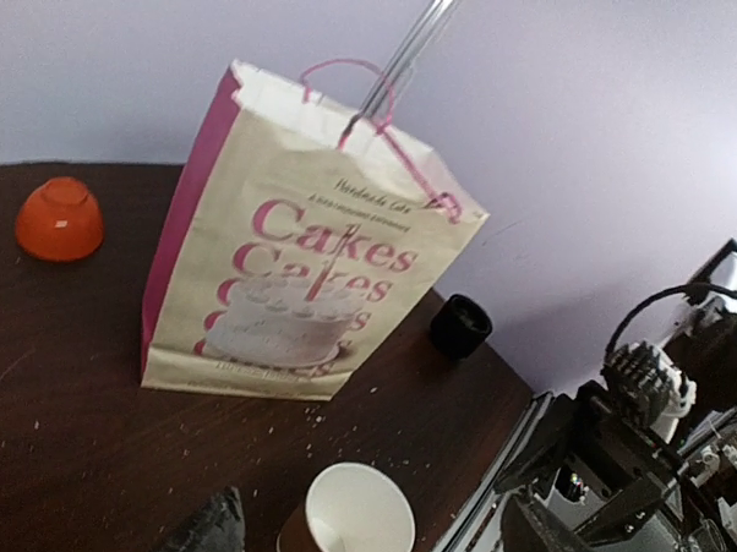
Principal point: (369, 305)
1. How is the cup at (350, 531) positioned relative to the gripper's fingertips? Answer with x, y, z in centimeters, where the camera axes are x right, y down, z forward.
(-1.7, 14.2, 22.5)
